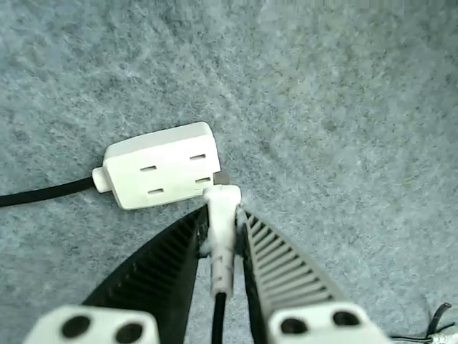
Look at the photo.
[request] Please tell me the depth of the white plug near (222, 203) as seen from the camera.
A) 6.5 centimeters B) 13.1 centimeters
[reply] B
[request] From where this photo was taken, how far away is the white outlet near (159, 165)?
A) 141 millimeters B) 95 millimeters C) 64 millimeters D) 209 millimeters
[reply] A
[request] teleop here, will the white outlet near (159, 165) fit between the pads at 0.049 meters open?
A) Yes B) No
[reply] A
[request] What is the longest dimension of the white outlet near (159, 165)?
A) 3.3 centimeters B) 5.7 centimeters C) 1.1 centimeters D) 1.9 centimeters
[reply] B
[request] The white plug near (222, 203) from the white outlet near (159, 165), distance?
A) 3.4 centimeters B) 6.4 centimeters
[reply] A
